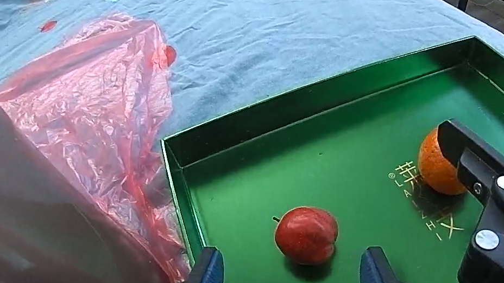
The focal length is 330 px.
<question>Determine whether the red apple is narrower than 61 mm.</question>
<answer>yes</answer>
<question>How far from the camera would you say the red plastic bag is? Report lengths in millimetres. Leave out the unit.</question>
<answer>283</answer>
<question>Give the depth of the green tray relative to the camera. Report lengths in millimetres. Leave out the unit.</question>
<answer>224</answer>
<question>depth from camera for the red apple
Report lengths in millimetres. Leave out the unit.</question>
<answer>171</answer>
